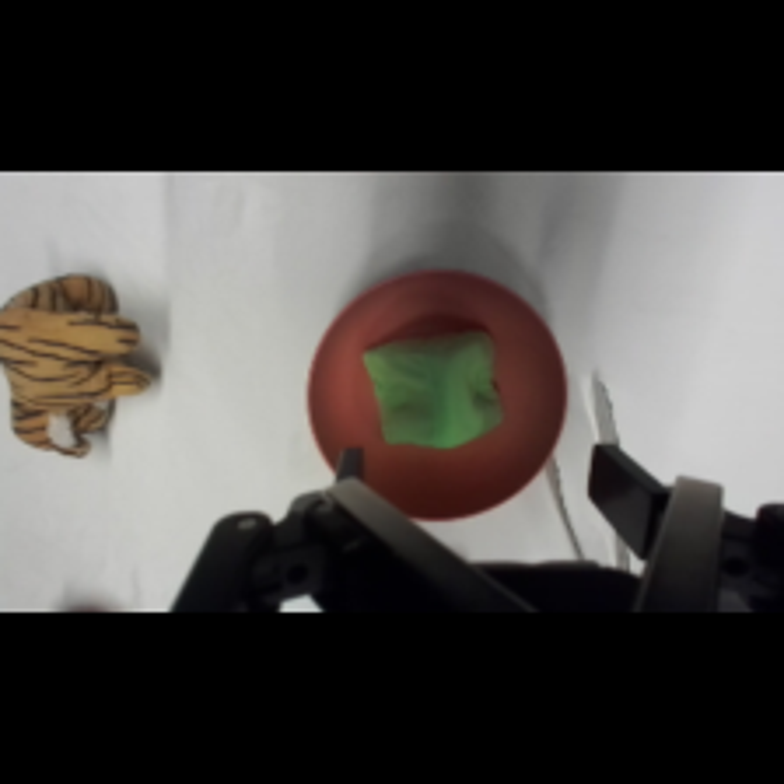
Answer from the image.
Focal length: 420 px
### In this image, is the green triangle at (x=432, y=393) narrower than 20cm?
yes

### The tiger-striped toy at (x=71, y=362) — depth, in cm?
about 28.2cm

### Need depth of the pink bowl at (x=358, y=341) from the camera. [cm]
about 32.2cm

